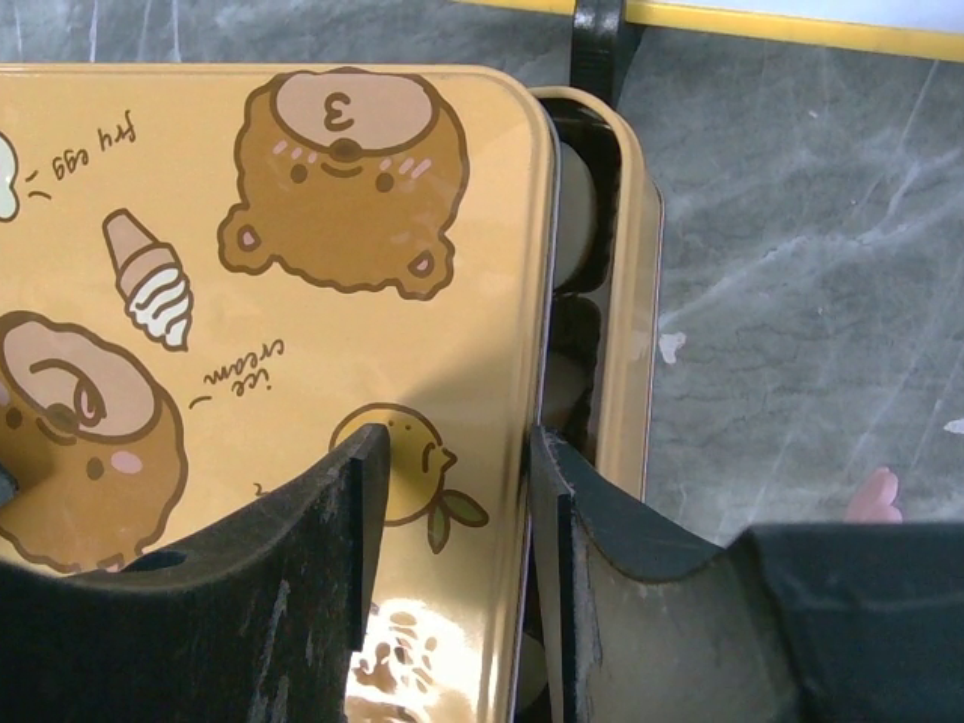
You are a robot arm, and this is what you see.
Q: Should the end effector go left or right so it's aligned with the bear-print gold tin at (229, 247)?
Options: left | right
A: left
Q: How far is the bear-print gold tin at (229, 247) in front of your fingers, counting only the direction they point?
Options: 6.3 centimetres | 4.2 centimetres
A: 4.2 centimetres
